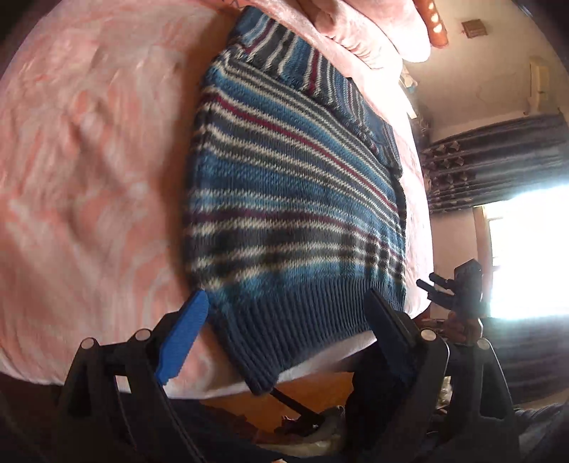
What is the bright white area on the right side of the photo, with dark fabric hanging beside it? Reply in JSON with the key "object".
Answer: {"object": "window"}
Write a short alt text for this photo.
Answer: A wide-angle view from a gripper over a bed, with a knitted garment laid out near a bright window.
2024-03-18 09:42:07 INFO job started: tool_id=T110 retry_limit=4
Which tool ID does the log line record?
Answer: The log line records the tool ID T110.
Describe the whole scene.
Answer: The photo looks through a fisheye lens into a bedroom, where a knitted garment in blue, dark and light bands lies on a pink bed cover. Black gripper parts with blue pads reach in from the bottom edge. Daylight comes through a window with dark curtains on the right, and pillows are visible at the top.
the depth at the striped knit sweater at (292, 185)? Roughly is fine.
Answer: Maybe 24 cm.
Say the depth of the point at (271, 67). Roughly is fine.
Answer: 23 cm from the camera.
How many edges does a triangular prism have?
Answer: Nine edges
